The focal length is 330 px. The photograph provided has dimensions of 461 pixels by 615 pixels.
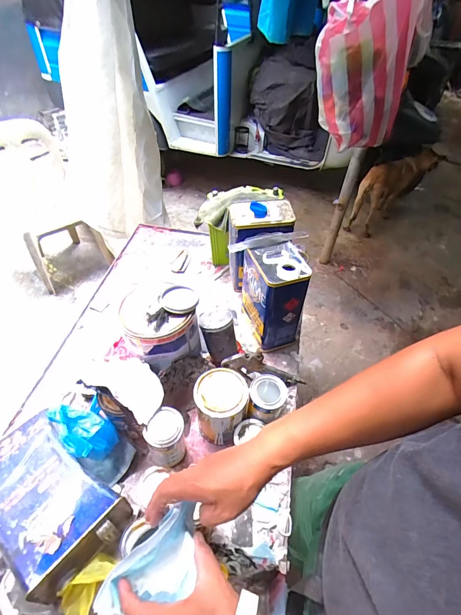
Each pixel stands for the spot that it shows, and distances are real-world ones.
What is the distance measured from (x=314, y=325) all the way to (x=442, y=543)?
65.81 inches

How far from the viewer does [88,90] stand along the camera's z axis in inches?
45.87

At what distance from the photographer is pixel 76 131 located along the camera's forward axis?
1352 millimetres

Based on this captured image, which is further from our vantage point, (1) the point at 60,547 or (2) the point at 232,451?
(1) the point at 60,547

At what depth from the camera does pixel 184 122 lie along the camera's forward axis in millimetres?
2420

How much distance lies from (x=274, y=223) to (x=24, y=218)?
1602mm

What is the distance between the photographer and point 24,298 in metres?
2.003

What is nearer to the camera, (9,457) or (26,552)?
(26,552)

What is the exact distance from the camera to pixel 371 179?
2.214 metres

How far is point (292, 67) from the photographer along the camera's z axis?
2246mm

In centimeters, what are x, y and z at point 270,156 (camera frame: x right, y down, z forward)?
(30.6, -116.4, 255.9)

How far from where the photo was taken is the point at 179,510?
0.385 m

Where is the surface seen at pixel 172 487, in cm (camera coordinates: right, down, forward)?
(-6.8, 20.9, 38.6)

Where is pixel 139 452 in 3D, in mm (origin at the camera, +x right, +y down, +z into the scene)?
(-189, 300, 687)

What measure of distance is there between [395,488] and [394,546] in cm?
4.5

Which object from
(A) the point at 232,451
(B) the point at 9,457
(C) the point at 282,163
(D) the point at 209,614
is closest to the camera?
(D) the point at 209,614

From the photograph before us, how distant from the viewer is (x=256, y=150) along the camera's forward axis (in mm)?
2527

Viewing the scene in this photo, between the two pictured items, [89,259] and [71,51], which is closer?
[71,51]

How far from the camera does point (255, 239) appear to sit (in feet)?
2.644

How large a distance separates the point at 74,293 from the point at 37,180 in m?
0.649

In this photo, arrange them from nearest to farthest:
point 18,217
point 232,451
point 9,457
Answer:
point 232,451 → point 9,457 → point 18,217

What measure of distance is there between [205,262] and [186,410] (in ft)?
1.752

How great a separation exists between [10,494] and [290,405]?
0.560m
